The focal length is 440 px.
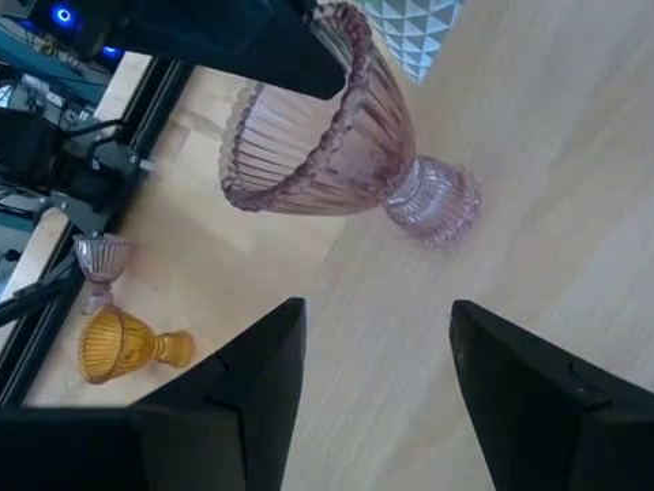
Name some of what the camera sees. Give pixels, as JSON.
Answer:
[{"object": "holder", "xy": [315, 123]}]

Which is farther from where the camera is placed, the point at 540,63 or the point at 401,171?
the point at 540,63

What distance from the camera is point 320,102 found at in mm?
158

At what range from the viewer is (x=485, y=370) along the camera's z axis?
0.08 metres

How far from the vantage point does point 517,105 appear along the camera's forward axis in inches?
7.50

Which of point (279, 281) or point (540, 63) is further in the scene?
point (279, 281)

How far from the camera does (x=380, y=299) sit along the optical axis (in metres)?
0.20

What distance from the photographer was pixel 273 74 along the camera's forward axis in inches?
5.73

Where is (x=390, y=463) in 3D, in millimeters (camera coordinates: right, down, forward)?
(26, 89, 181)

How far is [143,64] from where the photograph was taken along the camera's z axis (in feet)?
2.09

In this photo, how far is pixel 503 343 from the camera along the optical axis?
0.08 meters

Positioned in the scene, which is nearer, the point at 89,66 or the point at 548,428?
the point at 548,428

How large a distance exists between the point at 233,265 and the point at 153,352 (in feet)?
0.37

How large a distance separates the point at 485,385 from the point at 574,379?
22mm

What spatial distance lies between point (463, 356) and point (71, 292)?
0.62 m

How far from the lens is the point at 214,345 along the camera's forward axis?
447 mm

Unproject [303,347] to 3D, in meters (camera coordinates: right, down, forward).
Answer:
(-0.005, 0.023, 0.102)

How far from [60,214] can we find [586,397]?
0.75 m
